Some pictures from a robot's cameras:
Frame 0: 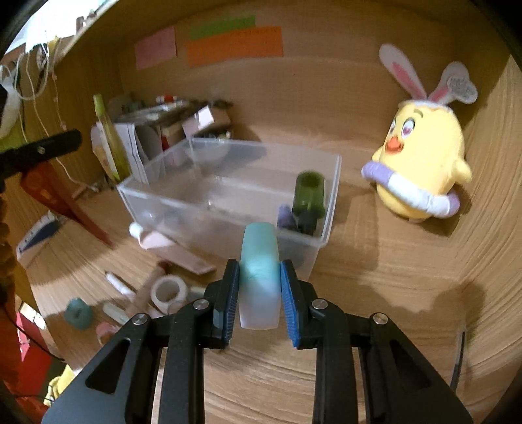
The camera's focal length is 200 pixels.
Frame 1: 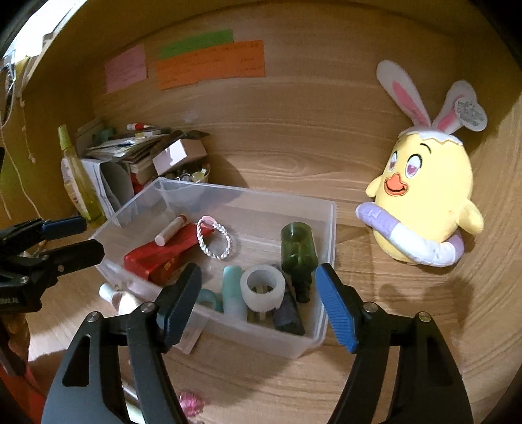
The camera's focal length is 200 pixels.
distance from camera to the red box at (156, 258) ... 213mm
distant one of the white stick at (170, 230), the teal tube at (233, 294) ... The white stick
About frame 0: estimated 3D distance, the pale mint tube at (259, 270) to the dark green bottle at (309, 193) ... 160mm
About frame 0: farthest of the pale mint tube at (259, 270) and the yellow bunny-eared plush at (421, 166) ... The yellow bunny-eared plush
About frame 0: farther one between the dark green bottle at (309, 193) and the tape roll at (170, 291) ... The dark green bottle
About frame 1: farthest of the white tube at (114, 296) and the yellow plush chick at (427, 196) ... The white tube
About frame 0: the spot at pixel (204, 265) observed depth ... 215mm
